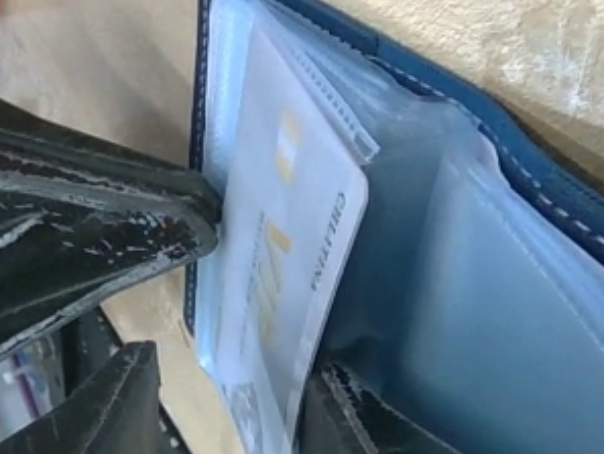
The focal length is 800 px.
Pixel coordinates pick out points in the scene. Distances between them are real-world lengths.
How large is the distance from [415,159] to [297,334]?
0.038m

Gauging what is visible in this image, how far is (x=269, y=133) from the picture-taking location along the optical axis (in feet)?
0.464

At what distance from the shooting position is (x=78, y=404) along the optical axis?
0.347 feet

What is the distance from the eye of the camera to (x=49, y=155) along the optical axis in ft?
0.540

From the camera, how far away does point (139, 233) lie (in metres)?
0.165

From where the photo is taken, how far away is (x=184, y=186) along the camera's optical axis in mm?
166

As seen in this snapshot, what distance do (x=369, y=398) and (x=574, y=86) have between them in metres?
0.049

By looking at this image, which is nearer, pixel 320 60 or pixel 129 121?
pixel 320 60

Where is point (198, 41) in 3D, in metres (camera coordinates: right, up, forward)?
(-0.024, 0.042, 0.182)

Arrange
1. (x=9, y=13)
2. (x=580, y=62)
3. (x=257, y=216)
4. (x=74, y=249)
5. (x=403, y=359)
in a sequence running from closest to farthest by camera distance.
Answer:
(x=580, y=62) → (x=403, y=359) → (x=257, y=216) → (x=74, y=249) → (x=9, y=13)

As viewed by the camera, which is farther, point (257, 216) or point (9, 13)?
point (9, 13)

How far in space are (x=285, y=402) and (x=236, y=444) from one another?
0.095 meters

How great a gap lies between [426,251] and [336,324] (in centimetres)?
2.0

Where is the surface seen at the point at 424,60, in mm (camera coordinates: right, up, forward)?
(18, 25, 124)

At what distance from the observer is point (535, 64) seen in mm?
108

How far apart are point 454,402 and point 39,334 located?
3.93 inches

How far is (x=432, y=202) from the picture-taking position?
0.391 ft

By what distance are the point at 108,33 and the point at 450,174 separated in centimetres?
15.0

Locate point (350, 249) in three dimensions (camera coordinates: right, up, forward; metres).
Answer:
(0.007, -0.003, 0.121)

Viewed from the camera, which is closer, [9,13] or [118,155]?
[118,155]

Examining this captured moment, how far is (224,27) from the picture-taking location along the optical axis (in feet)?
0.507

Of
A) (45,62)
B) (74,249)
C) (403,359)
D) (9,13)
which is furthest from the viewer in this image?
(9,13)

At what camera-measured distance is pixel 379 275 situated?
125 mm
